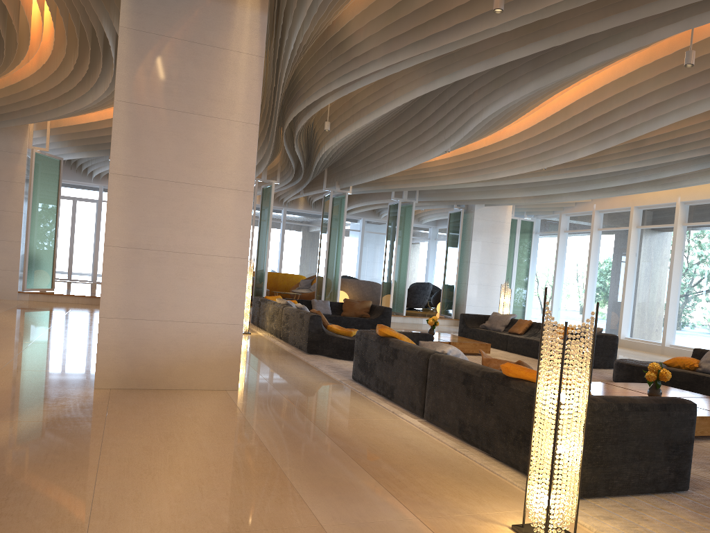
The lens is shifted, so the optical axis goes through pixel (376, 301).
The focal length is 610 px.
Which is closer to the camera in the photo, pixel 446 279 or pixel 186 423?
pixel 186 423

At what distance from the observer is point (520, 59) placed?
7065 mm

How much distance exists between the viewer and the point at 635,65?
7.35 meters

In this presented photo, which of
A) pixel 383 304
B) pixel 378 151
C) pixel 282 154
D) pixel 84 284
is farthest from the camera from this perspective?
pixel 84 284

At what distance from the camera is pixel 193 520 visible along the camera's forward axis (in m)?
2.80

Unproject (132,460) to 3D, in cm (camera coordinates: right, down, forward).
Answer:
(-141, 92, 356)

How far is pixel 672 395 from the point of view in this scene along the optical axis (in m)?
6.33

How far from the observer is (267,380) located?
21.3ft

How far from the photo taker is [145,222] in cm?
544

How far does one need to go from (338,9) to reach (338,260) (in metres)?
10.7

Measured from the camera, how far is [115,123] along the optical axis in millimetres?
5291

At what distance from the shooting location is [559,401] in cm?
282

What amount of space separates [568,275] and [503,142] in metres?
7.12

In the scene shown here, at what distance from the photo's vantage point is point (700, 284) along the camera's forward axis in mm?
13553

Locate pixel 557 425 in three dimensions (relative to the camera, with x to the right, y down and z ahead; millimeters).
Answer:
(829, 567, 2820)

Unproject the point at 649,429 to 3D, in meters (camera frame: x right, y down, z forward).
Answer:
(1.61, 0.75, 3.62)

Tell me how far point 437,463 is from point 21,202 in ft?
43.0

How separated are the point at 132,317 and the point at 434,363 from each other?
2.69 metres

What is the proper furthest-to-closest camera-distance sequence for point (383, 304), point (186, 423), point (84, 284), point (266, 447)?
point (84, 284) > point (383, 304) > point (186, 423) > point (266, 447)

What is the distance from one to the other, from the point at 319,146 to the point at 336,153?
3.64ft

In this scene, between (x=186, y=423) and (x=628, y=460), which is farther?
(x=186, y=423)

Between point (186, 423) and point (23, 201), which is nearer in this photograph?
point (186, 423)

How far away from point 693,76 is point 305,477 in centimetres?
653
